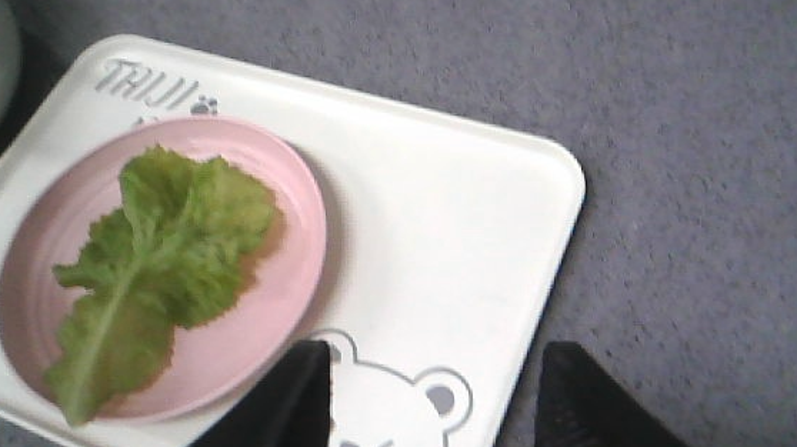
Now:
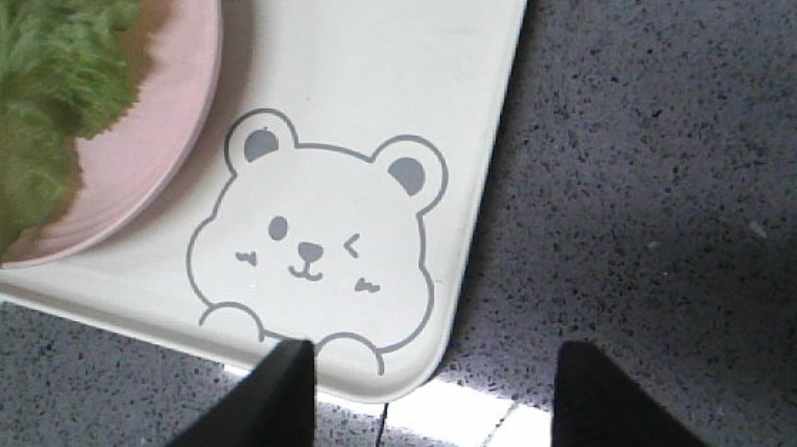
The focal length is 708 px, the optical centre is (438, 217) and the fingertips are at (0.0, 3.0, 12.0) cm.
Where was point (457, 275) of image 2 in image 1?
out of view
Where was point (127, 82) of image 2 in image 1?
[234, 292]
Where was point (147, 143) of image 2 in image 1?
[235, 341]
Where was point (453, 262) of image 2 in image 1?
out of view
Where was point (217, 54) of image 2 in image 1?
[311, 284]
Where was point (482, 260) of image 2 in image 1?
out of view
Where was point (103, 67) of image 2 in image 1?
[221, 279]
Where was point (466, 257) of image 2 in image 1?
out of view
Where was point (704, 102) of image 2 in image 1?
[674, 382]
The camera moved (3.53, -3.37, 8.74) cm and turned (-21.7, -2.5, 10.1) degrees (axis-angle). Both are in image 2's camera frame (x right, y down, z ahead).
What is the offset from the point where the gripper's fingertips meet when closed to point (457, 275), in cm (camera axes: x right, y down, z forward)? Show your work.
In image 1: out of view, so can't triangulate
Depth by eye ≈ 27.9 cm
Right of the camera = (x − centre x) × depth / focal length = (457 − 438) × 27.9 / 708 = 0.7 cm
Down from the camera = (y − centre y) × depth / focal length = (275 − 217) × 27.9 / 708 = 2.3 cm
From the fingertips = (right, down, depth) − fingertips = (0.7, 2.3, 27.9) − (0.0, 3.0, 12.0) = (0.7, -0.7, 15.9) cm
Between the fingers? no
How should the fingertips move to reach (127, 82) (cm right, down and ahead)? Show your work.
In image 1: (234, 292)
Lens distortion: small
Corrected for the turn = (234, 292) rotated by (21.7, 2.5, -10.1) degrees = (255, 54)
Parallax in x = 255 − 127 = 128 px
Pixels from centre = 255 − 438 = -183 px
Depth = (focal length × move right − pixels from centre × move ahead) / parallax = (708 × 3.53 − (-183) × 8.74) / 128 = (2499.24 − (-1599.42)) / 128 = 4098.66 / 128 = 32.0 cm
Right of the camera = (x − centre x) × depth / focal length = (127 − 438) × 32.0 / 708 = -14.1 cm
Down from the camera = (y − centre y) × depth / focal length = (82 − 217) × 32.0 / 708 = -6.1 cm
From the fingertips = (right, down, depth) − fingertips = (-14.1, -6.1, 32.0) − (0.0, 3.0, 12.0) = (-14.1, -9.1, 20.0) cm
Between the fingers? no
